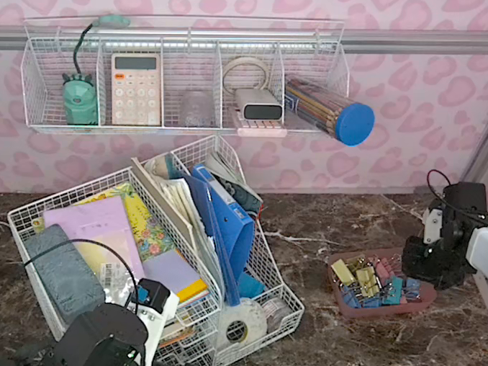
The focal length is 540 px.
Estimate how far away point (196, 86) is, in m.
1.04
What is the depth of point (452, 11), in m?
0.95
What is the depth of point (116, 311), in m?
0.51
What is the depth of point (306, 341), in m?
0.99
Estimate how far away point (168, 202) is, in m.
0.82
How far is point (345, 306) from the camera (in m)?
1.01
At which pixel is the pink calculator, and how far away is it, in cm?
(135, 78), 96.3 cm
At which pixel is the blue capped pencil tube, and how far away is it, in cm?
(352, 123), 84.7 cm
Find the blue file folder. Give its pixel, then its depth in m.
(229, 228), 0.895 m
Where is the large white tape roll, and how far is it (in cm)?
(254, 318), 94.9 cm
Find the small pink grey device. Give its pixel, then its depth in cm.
(258, 112), 90.8 cm
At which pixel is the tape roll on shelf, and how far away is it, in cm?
(237, 60), 97.2 cm
